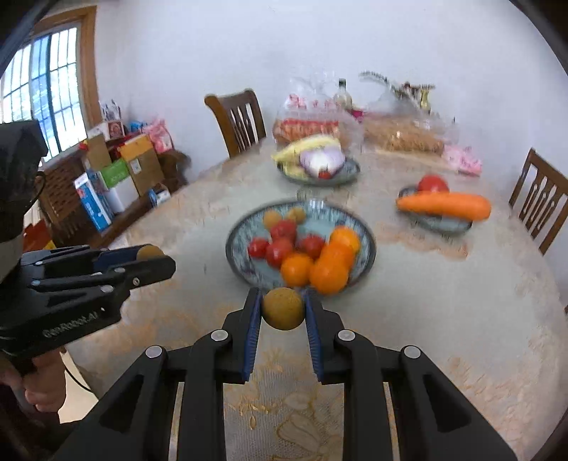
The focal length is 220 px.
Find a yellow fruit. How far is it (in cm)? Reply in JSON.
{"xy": [283, 304], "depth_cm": 10.9}
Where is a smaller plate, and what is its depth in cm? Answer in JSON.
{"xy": [350, 170], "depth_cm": 43.2}
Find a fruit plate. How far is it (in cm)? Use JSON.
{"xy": [324, 216], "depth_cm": 30.5}
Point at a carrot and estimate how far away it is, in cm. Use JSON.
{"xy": [470, 207], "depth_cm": 24.8}
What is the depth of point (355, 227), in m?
0.275
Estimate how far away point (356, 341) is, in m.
0.075
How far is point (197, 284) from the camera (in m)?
0.231
